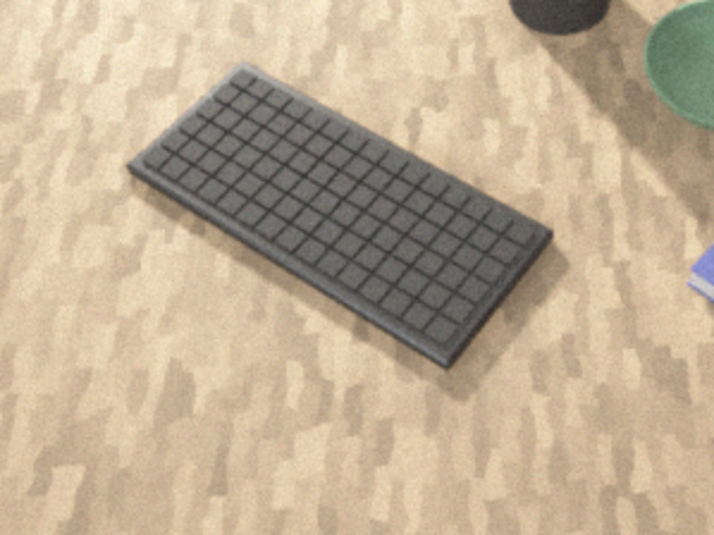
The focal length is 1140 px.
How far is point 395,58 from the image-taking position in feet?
3.051

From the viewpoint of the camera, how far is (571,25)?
0.913m

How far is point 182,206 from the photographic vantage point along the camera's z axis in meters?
0.869

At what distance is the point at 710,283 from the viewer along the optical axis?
0.757 m

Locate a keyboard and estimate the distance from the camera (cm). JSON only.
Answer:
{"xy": [345, 211], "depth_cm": 83.1}

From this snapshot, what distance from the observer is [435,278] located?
0.794 m

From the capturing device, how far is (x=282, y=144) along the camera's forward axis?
87.2 cm

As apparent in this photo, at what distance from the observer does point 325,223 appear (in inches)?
32.57

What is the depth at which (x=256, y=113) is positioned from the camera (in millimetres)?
892
